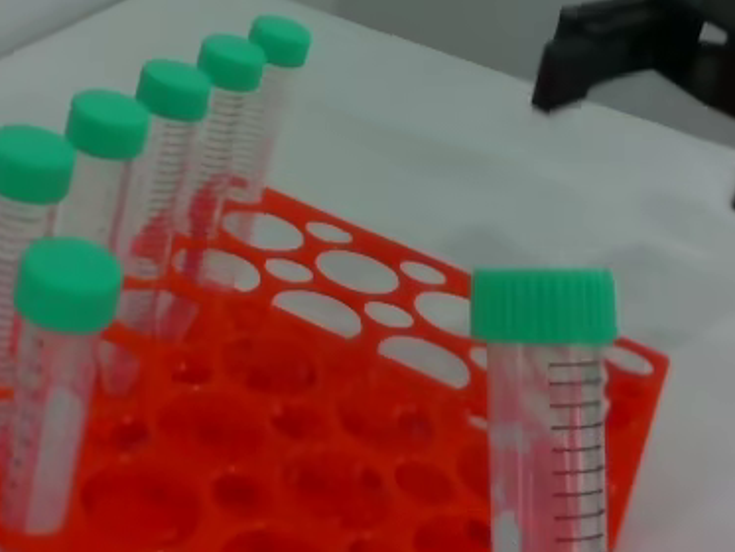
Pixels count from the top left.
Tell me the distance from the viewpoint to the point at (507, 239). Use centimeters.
58.0 cm
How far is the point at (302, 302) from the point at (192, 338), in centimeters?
5.4 cm
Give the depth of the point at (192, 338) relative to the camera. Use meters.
0.360 m
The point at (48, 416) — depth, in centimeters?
24.9 cm
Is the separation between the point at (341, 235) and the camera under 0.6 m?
yes
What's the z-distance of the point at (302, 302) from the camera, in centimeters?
40.2 cm
